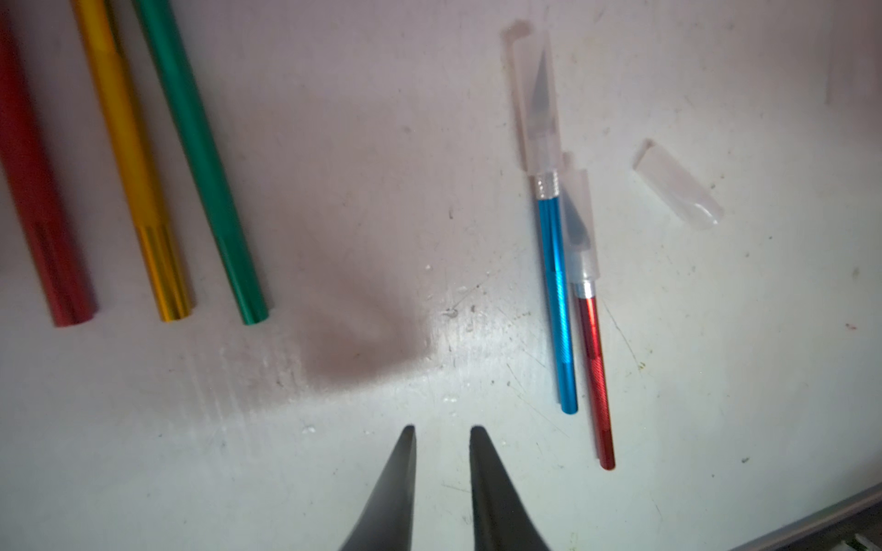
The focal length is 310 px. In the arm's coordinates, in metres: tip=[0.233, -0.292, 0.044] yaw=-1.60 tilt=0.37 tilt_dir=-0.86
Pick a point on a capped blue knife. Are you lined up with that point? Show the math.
Capped blue knife: at (556, 295)
Spot straight below the gripper: (421, 387)
Error right in the image ~ 0.054 m
Error up in the image ~ 0.034 m
Image right, in the arm's axes = (cos(yaw), sin(yaw)) = (cos(-1.60), sin(-1.60)) = (-0.029, -1.000)
Image up, in the arm's axes = (-sin(yaw), cos(yaw)) = (1.000, -0.029)
Move = error right * image right + error up * image up = 0.054 * (-0.029, -1.000) + 0.034 * (1.000, -0.029) = (0.032, -0.055) m
New position = tip + move = (0.233, -0.292) + (0.032, -0.055) = (0.265, -0.347) m
Length of the move = sqrt(0.032**2 + (-0.055)**2) = 0.064 m
Lined up (within 0.02 m)? 0.064 >= 0.02, so no
